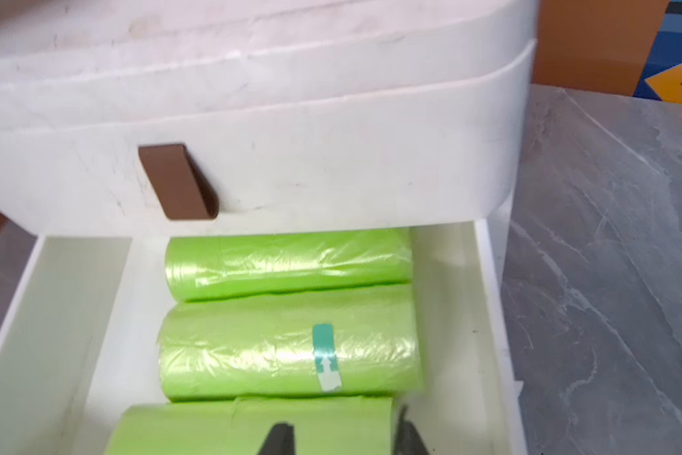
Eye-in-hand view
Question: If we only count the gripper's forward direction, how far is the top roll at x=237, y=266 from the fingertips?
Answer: I'd say 13.3 cm.

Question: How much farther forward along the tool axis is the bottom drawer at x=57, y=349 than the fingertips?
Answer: I'd say 12.4 cm.

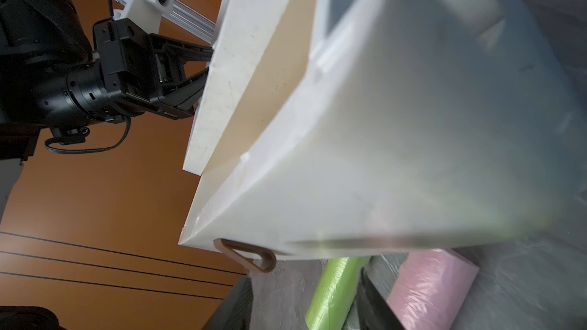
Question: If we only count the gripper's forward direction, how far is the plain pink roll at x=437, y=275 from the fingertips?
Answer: I'd say 6.2 cm.

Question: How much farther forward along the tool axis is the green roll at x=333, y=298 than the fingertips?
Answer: I'd say 11.4 cm.

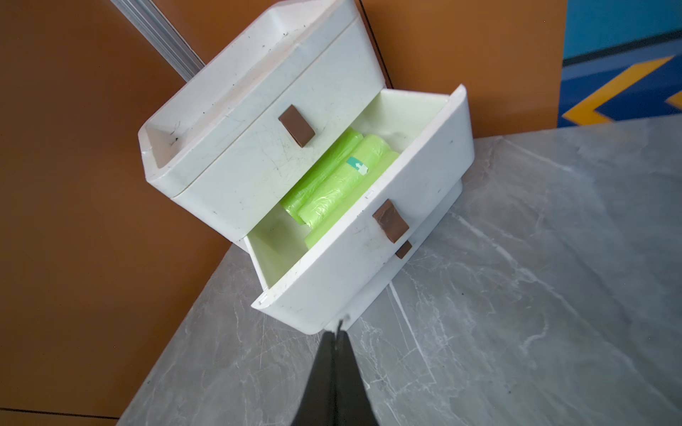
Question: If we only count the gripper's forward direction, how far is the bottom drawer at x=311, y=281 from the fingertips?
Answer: I'd say 9.6 cm.

